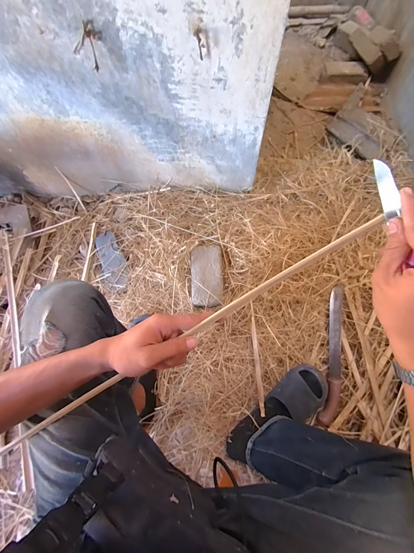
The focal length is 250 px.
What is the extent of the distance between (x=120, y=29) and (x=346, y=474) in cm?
94.9

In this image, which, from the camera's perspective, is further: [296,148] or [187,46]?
[296,148]

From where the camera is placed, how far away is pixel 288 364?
786 mm

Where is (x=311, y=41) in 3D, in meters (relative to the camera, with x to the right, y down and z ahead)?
(0.593, -1.334, 1.440)

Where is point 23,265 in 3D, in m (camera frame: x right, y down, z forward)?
(-0.686, -0.042, 0.947)

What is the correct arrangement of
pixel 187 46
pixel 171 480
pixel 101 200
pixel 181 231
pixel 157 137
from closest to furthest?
pixel 171 480 → pixel 187 46 → pixel 157 137 → pixel 181 231 → pixel 101 200

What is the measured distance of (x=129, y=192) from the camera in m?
1.049

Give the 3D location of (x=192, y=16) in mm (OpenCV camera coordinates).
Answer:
(-31, -546, 533)

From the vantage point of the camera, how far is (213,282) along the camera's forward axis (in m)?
0.848

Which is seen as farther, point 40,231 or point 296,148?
point 296,148

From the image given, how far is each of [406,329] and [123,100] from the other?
829 mm

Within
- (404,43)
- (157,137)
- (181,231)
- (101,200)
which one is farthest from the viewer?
(404,43)

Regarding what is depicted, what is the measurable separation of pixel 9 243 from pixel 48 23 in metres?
0.700

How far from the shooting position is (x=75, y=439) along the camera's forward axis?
0.383 metres

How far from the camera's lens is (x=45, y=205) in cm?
110.4

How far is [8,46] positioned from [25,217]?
1.902ft

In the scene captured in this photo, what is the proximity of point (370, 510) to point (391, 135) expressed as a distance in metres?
1.391

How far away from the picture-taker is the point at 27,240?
976mm

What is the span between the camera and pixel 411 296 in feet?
0.807

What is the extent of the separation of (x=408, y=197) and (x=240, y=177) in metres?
0.768

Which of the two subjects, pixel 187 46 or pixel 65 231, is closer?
pixel 187 46

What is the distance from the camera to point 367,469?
35.8 cm

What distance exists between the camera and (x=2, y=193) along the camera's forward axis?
3.593ft
